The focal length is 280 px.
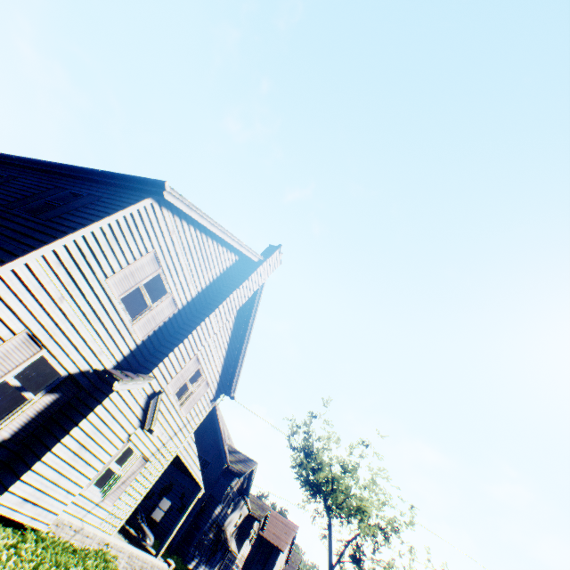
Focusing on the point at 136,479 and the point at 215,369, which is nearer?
the point at 136,479

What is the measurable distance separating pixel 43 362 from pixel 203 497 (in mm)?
22664

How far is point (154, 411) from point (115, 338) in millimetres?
2934

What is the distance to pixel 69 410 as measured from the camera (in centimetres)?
759

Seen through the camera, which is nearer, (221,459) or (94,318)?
(94,318)

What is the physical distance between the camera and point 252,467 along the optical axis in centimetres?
2645

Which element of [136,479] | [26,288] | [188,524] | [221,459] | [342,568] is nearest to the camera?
[26,288]

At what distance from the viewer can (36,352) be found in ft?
21.2

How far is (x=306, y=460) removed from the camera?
33.0m

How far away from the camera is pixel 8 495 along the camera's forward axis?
20.5 feet

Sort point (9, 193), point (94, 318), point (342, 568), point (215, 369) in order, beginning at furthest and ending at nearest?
point (342, 568) → point (215, 369) → point (9, 193) → point (94, 318)

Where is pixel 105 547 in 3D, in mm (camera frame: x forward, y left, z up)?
(9859, 6208, -9074)

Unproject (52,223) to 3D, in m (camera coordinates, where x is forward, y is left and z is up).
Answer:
(7.06, 5.75, 1.53)

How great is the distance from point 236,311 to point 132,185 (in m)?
6.92

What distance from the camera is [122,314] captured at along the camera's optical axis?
8188 mm

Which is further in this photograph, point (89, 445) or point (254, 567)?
point (254, 567)

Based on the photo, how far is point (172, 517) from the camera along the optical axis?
22531 mm

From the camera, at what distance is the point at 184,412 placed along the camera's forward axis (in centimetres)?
1202

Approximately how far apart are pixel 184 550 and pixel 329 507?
13877 mm

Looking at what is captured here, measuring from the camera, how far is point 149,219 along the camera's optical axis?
26.6 feet

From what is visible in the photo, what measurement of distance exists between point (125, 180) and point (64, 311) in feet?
13.3

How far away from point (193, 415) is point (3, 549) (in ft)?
22.6

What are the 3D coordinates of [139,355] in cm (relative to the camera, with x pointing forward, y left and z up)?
(912, 466, -227)
